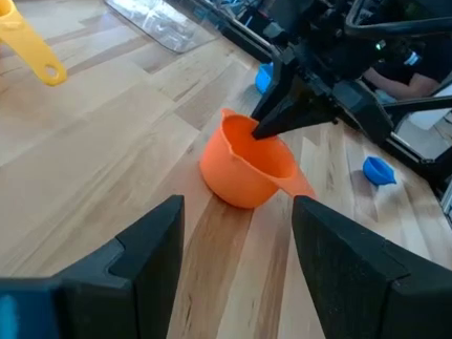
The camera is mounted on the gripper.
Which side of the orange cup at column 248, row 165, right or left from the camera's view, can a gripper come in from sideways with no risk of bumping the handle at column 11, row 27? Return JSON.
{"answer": "right"}
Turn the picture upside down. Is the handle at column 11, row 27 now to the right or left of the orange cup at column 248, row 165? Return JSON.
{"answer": "right"}
